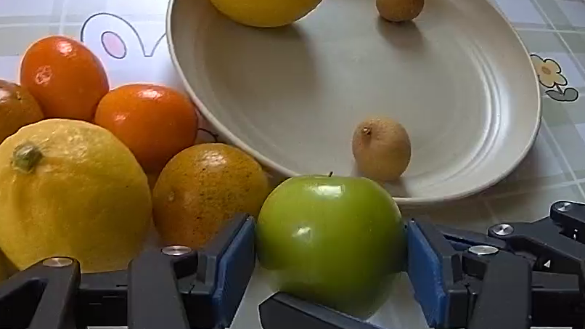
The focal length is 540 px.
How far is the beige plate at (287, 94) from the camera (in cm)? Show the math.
True size ~ 18.8 cm
Opposite edges: (168, 14), (540, 109)
Apparent size = sqrt((540 - 168)**2 + (109 - 14)**2) = 384 px
Distance from the camera = focal length * true size / apparent size = 540 * 18.8 / 384 = 26.4 cm
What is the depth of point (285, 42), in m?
0.28
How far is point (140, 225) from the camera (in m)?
0.15
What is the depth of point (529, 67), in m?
0.28
